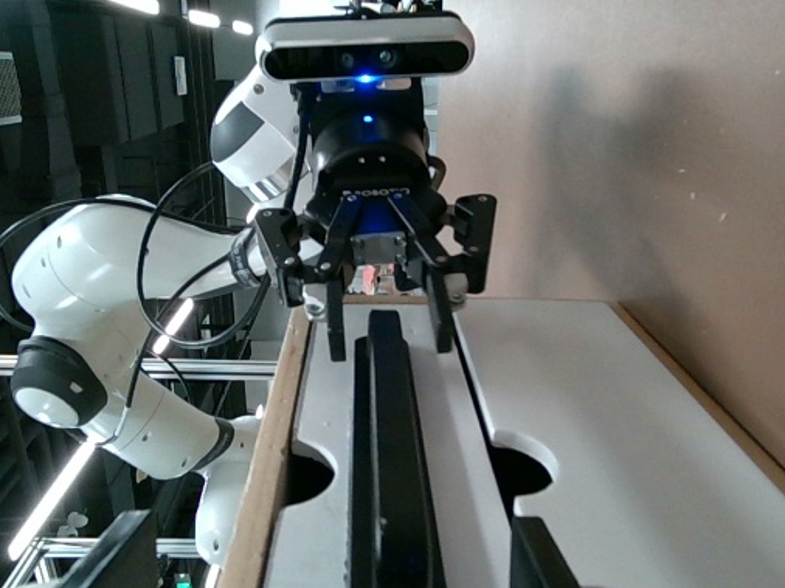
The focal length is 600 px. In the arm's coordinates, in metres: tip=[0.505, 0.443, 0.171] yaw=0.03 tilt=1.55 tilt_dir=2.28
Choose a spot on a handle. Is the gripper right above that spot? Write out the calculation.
Handle: pixel (390, 475)
Where the gripper would land: right of the image
Error right in the image ≈ 0.010 m, ignoring height (the point only appears left of the landing spot because of the viewpoint)
Error up in the image ≈ 0.011 m
Image right, in the arm's axes = (cos(yaw), sin(yaw)) = (cos(0.03), sin(0.03)) = (1.000, 0.030)
Image up, in the arm's axes = (-sin(yaw), cos(yaw)) = (-0.030, 1.000)
Move = error right × image right + error up × image up = 0.010 × (1.000, 0.030) + 0.011 × (-0.030, 1.000) = (0.010, 0.011) m
New position = tip + move = (0.505, 0.443) + (0.010, 0.011) = (0.515, 0.454) m
Length of the move = √(0.010² + 0.011²) = 0.015 m
Lined up (within 0.02 m)? 0.015 < 0.02, so yes
